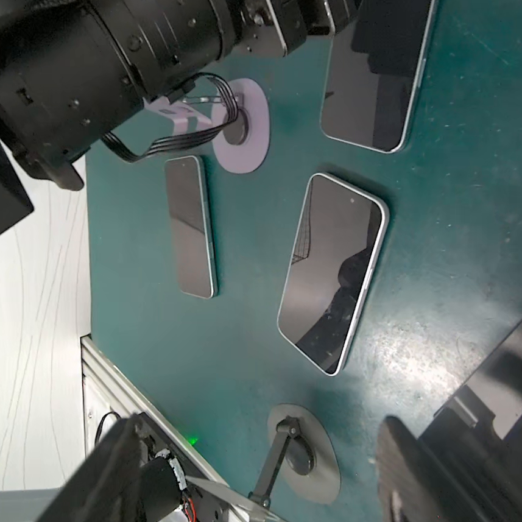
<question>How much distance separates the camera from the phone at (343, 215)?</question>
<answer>31.5 cm</answer>
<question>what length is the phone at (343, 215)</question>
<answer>14.6 cm</answer>
